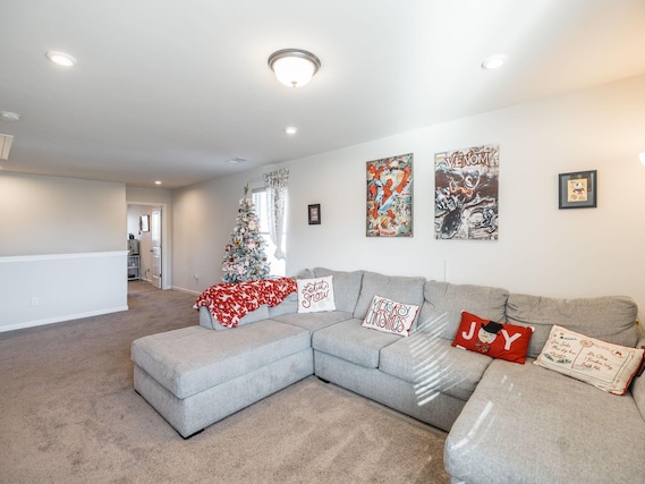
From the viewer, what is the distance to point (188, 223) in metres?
7.09

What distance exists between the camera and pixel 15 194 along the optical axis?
5.51 meters

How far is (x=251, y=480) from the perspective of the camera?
1.74m

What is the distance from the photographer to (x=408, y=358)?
2.26m

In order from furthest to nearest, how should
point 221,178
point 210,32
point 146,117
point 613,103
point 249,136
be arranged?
point 221,178
point 249,136
point 146,117
point 613,103
point 210,32

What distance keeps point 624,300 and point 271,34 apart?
2841 mm

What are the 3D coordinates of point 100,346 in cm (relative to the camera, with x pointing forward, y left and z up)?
(393, 272, -128)

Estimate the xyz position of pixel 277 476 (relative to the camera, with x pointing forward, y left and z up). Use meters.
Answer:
(1.75, 0.25, -1.33)

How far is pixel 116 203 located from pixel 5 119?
3.63m

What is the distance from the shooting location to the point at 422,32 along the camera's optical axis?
5.53ft

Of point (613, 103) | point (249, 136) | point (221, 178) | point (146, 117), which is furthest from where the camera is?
point (221, 178)

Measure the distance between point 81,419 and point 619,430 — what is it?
131 inches

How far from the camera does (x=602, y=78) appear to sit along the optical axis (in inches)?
83.8

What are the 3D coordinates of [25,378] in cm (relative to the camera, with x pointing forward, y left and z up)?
(309, 283, -130)

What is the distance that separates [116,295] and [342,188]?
4578mm

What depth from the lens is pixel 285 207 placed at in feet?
15.7

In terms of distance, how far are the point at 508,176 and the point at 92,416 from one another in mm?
3903

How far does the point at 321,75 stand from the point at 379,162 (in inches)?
62.2

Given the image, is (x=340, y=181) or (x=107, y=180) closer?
(x=340, y=181)

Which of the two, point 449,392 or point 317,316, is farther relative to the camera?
point 317,316

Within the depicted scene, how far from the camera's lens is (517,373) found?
1.89 metres

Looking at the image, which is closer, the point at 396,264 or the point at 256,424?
the point at 256,424

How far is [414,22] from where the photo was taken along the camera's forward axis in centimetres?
161
